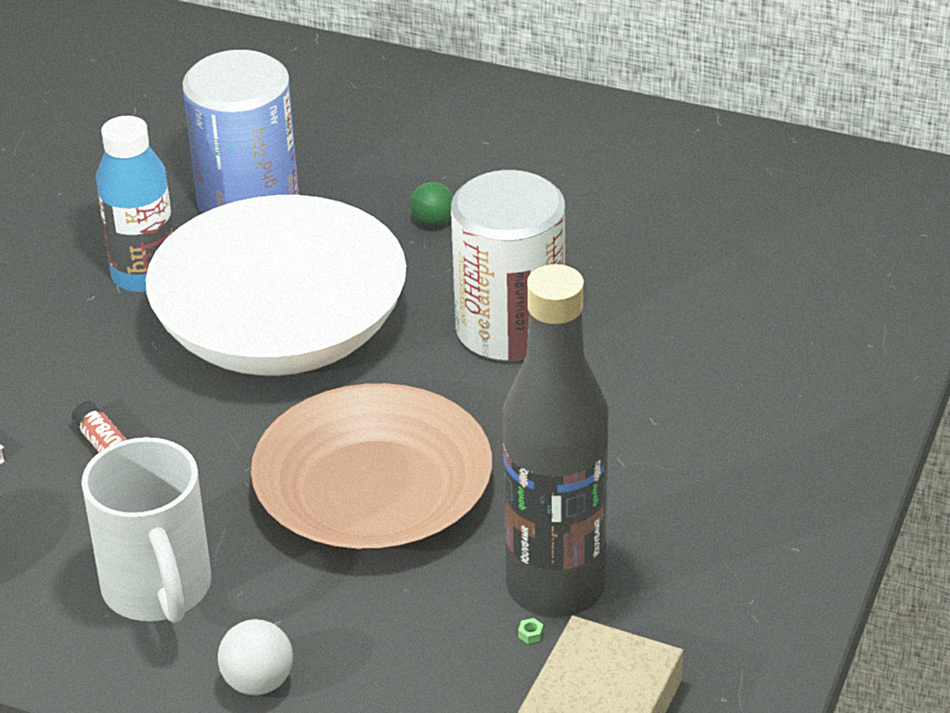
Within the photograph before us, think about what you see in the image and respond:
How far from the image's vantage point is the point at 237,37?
6.251 ft

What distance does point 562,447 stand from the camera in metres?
1.326

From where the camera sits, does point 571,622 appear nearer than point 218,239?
Yes

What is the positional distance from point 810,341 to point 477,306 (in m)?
0.228

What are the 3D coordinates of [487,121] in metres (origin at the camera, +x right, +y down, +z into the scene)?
(0.010, -0.179, 1.809)

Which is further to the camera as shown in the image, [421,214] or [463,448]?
[421,214]

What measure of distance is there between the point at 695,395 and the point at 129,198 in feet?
1.323

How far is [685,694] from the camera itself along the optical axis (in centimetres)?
136.6

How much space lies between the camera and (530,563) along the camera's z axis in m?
1.392

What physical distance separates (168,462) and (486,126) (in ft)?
1.606

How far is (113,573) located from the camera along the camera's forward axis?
1402 mm

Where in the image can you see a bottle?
(555, 458)

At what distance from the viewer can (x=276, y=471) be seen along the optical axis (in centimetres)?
149.5

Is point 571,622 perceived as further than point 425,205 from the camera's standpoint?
No

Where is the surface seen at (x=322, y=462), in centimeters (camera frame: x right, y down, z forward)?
(-9.7, 6.8, 151.6)

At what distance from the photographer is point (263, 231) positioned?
65.37 inches

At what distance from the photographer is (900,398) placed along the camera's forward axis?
61.28 inches

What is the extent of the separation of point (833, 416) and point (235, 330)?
0.407 m
